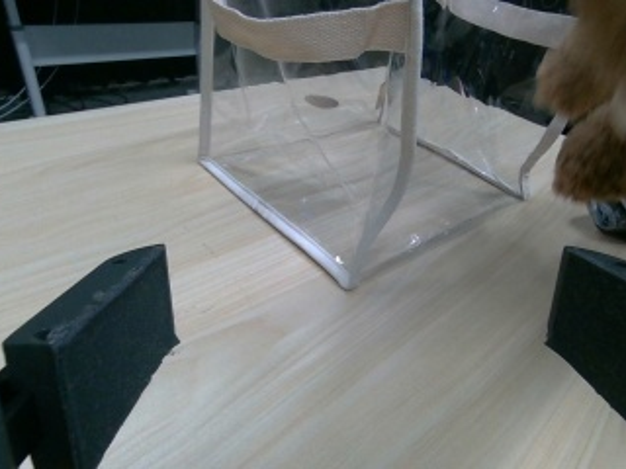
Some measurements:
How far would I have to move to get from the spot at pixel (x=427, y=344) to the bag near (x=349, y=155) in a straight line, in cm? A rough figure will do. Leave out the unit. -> 24
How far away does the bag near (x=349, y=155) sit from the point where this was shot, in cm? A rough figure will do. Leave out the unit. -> 45
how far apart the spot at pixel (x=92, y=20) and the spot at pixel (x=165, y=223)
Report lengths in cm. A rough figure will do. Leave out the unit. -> 203
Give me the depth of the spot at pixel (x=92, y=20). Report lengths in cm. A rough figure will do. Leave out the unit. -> 190
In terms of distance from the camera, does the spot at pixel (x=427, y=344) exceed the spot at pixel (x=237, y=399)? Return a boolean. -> true
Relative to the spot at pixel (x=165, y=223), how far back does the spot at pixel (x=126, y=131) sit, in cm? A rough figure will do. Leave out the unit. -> 11
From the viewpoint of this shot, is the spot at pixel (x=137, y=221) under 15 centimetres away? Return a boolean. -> false
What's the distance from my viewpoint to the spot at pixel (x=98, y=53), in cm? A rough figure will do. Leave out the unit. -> 186
